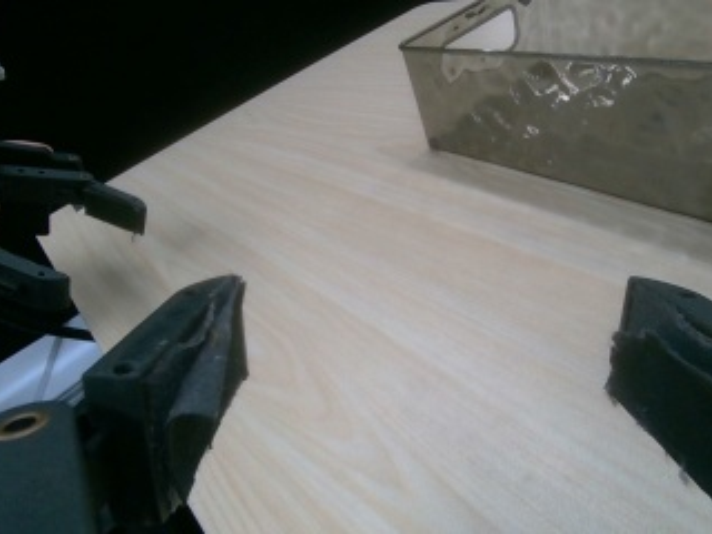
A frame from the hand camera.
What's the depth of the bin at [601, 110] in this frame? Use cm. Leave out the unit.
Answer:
22.1
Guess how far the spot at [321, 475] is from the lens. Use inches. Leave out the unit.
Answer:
7.5
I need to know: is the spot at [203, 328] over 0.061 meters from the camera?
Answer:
yes
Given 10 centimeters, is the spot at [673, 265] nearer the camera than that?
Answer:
no
